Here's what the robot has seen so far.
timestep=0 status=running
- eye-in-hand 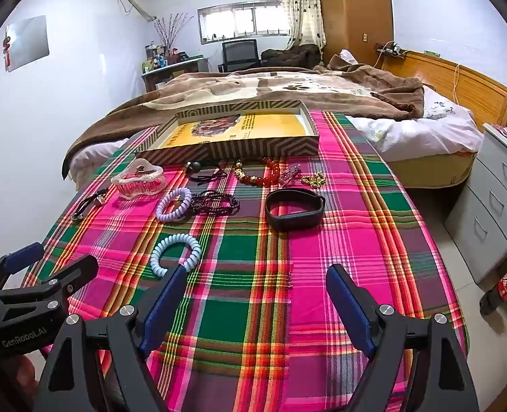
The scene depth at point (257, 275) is 180 mm.
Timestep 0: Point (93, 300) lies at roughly 160 mm from the camera.
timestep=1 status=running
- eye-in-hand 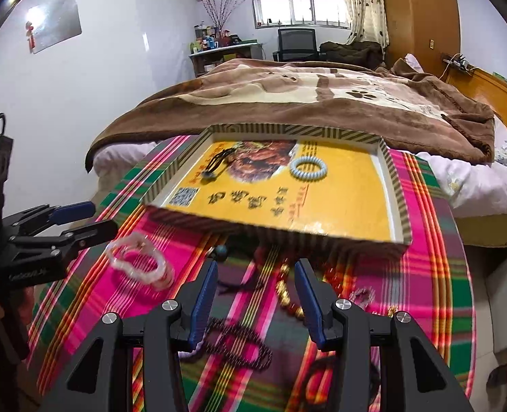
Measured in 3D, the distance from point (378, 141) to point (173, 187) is 355 mm.
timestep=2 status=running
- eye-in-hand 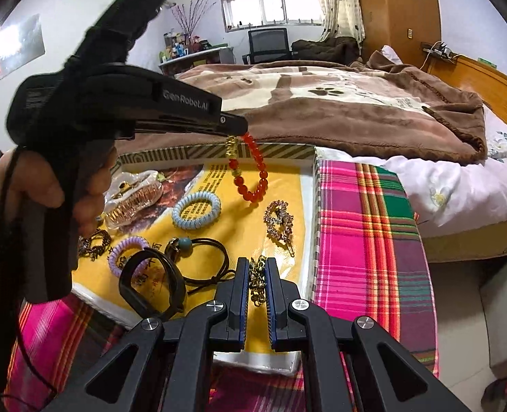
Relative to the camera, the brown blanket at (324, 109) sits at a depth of 541 mm.
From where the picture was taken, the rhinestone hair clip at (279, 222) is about 194 mm away.
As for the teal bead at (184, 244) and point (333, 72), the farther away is point (333, 72).
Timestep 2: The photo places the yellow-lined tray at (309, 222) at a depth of 197 mm.
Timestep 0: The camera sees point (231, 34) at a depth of 2018 mm.
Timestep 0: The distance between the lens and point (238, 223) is 228 mm.
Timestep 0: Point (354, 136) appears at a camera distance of 371 mm.
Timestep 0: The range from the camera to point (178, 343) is 134 mm.
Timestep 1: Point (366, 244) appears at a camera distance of 175 mm.
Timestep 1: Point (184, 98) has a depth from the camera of 680 mm.
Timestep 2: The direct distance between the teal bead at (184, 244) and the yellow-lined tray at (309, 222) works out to 118 mm.
